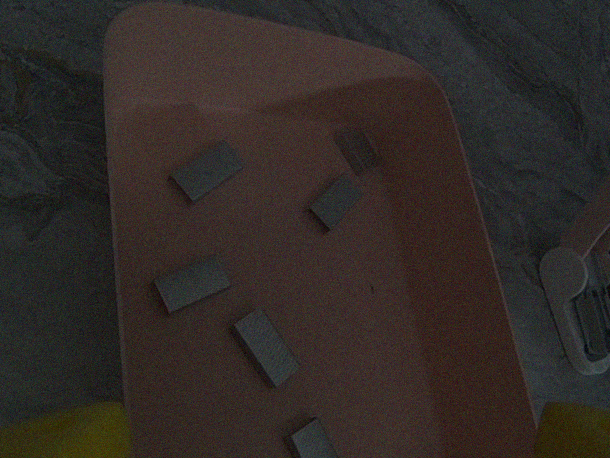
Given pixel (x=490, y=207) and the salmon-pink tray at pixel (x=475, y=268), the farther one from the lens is pixel (x=490, y=207).
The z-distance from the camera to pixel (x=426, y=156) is 21.0 centimetres.
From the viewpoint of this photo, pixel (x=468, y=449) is 18.4 centimetres away.
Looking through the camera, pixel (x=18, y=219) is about 15.7 centimetres away.
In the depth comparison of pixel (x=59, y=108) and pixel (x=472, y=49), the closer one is pixel (x=59, y=108).
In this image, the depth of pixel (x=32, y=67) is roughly 17.6 centimetres.
